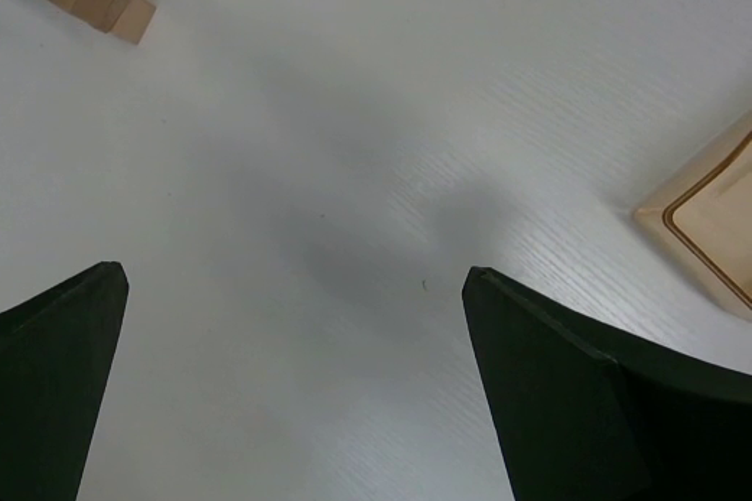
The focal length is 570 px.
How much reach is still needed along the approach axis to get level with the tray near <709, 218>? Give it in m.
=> 0.106 metres
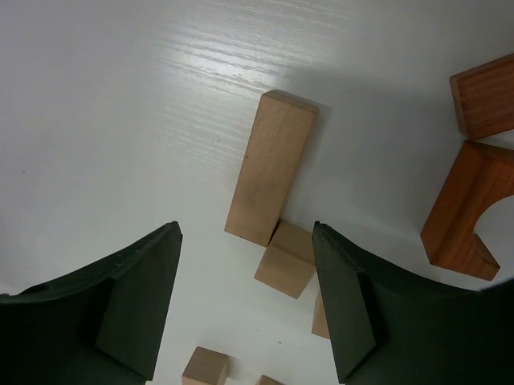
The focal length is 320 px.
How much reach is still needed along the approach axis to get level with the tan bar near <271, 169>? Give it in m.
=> 0.040 metres
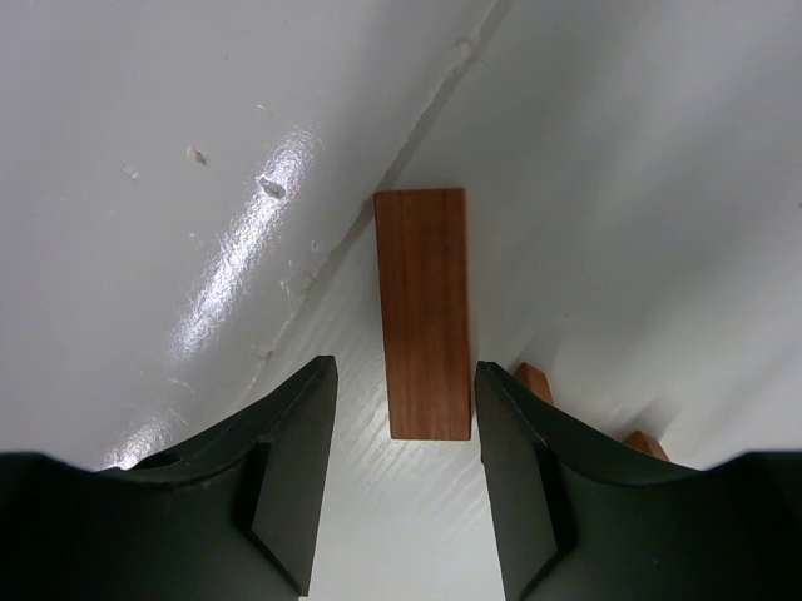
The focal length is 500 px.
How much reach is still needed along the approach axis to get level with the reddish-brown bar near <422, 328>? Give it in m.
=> 0.022 metres
